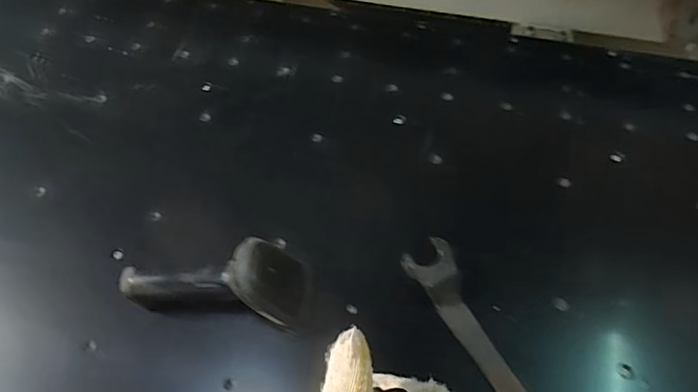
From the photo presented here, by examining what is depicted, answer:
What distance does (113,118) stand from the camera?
0.591 meters

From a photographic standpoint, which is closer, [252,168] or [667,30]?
[252,168]

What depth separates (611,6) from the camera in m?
0.873

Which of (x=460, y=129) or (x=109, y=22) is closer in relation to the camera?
(x=460, y=129)

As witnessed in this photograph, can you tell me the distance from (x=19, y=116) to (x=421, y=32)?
1.707 ft

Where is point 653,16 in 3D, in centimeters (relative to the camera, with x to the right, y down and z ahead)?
(52.0, -30.6, 83.5)

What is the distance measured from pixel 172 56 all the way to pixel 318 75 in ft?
0.651

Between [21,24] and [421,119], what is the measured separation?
572 mm

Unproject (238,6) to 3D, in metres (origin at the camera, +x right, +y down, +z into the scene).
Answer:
(-0.158, -0.271, 0.700)

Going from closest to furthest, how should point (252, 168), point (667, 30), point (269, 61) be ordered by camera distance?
point (252, 168), point (269, 61), point (667, 30)

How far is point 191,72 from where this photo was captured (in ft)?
2.071

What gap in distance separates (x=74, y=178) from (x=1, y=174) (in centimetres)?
8.5

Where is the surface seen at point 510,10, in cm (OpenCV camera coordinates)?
(32.1, -37.0, 97.4)

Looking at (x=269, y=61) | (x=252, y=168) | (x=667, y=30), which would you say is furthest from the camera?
(x=667, y=30)

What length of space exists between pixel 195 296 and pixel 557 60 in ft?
1.743

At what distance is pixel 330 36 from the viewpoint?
661mm

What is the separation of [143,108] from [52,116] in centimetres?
10.7

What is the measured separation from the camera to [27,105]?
0.603 m

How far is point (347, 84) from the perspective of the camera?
2.028ft

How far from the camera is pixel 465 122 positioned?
1.907 ft

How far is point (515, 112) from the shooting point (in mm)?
589

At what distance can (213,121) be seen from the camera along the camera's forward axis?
0.591m

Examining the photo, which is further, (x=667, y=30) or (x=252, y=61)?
(x=667, y=30)
